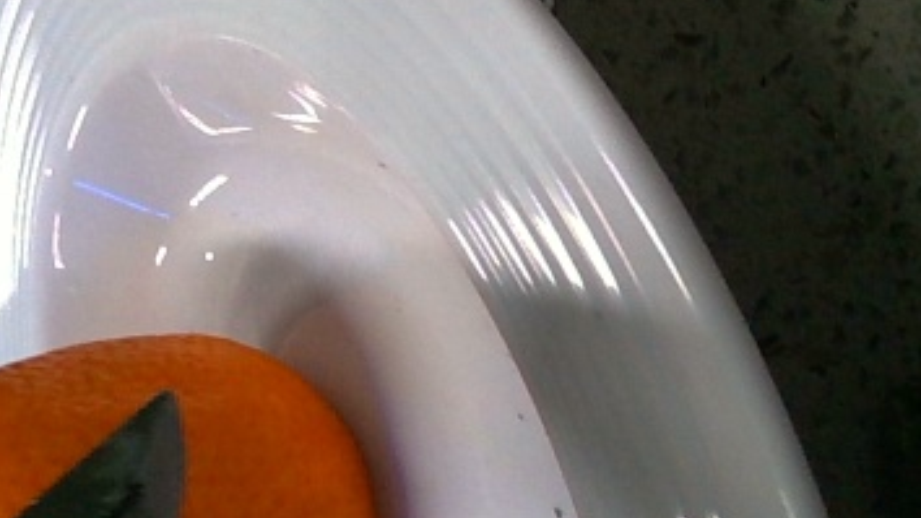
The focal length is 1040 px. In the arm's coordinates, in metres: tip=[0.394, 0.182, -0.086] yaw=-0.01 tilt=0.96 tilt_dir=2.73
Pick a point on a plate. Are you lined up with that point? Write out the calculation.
Plate: at (534, 394)
Going straight down, the gripper lands at: (509, 419)
Error right in the picture ≈ 0.008 m
Error up in the picture ≈ 0.006 m
Picture right, in the arm's axes = (cos(yaw), sin(yaw)) = (cos(-0.01), sin(-0.01)) = (1.000, -0.010)
Picture up, in the arm's axes = (-sin(yaw), cos(yaw)) = (0.010, 1.000)
Move = error right × picture right + error up × picture up = 0.008 × (1.000, -0.010) + 0.006 × (0.010, 1.000) = (0.008, 0.006) m
Goal = tip + move = (0.394, 0.182) + (0.008, 0.006) = (0.402, 0.188) m
Length of the move = √(0.008² + 0.006²) = 0.010 m
Lined up (within 0.02 m)? 0.010 < 0.02, so yes
